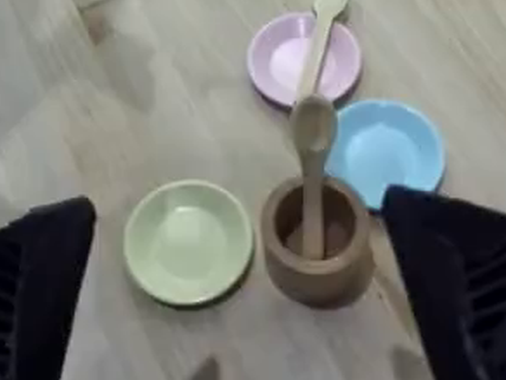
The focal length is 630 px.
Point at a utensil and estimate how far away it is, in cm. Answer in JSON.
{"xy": [314, 120], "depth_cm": 32.5}
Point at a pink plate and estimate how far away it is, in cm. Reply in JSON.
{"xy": [283, 40], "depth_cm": 45.5}
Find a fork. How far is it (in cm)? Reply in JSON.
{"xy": [333, 0], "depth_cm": 45.3}
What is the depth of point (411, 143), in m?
0.410
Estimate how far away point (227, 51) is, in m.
0.462
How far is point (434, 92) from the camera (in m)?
0.432
